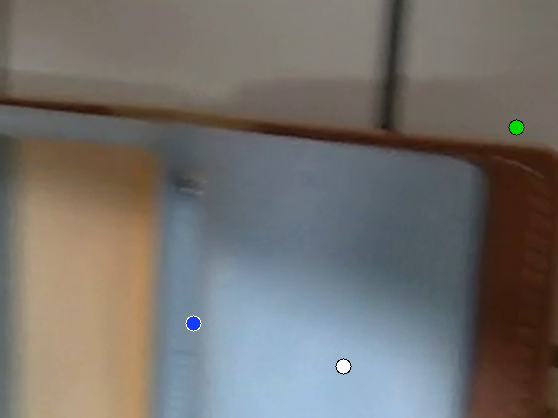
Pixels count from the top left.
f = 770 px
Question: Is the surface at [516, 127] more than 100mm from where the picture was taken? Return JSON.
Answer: {"value": true}

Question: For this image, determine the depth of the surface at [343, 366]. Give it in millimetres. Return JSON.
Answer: {"value_mm": 137}

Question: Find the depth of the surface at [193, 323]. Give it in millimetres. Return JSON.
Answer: {"value_mm": 155}

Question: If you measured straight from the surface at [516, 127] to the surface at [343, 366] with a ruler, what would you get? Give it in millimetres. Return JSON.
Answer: {"value_mm": 52}

